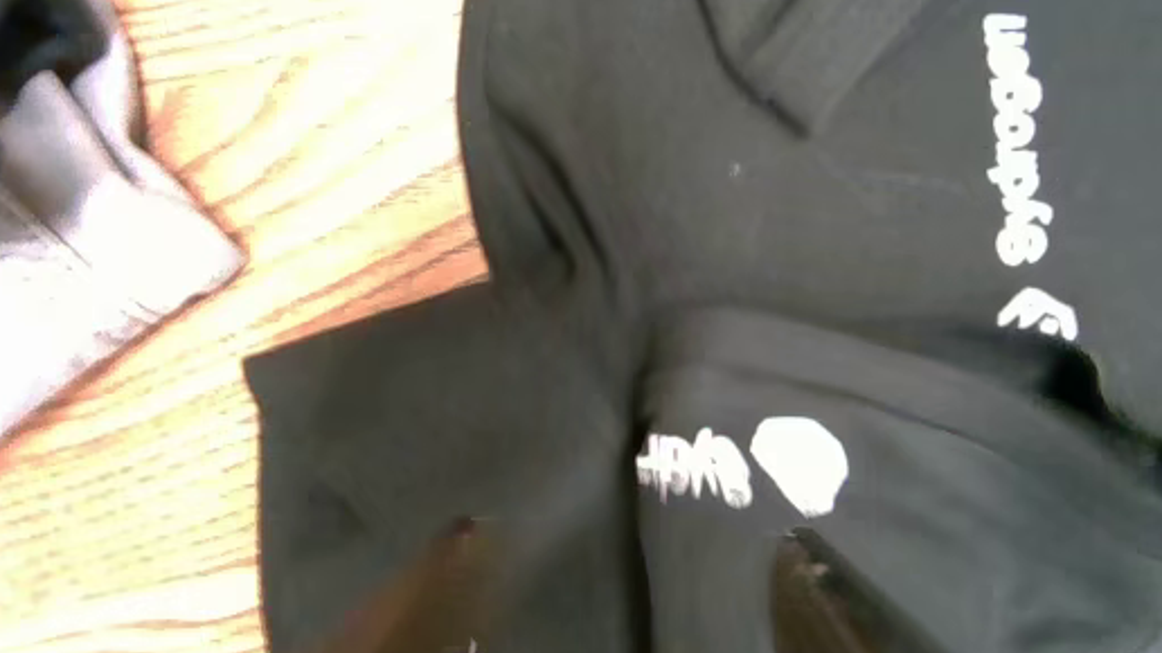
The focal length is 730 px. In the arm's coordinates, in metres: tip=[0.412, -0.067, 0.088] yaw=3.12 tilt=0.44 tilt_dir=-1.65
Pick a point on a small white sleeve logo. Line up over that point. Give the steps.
Small white sleeve logo: at (800, 455)
Spot straight below the gripper: (620, 426)
Offset right in the image ~ 0.044 m
Offset up in the image ~ -0.006 m
Image right, in the arm's axes = (cos(yaw), sin(yaw)) = (cos(3.12), sin(3.12)) = (-1.000, 0.022)
Image up, in the arm's axes = (-sin(yaw), cos(yaw)) = (-0.022, -1.000)
Move = offset right * image right + offset up * image up = 0.044 * (-1.000, 0.022) + (-0.006) * (-0.022, -1.000) = (-0.044, 0.007) m
Goal = tip + move = (0.412, -0.067) + (-0.044, 0.007) = (0.368, -0.060) m
Distance to move = sqrt((-0.044)**2 + 0.007**2) = 0.045 m
Already lined up (within 0.02 m)? 0.045 >= 0.02, so no
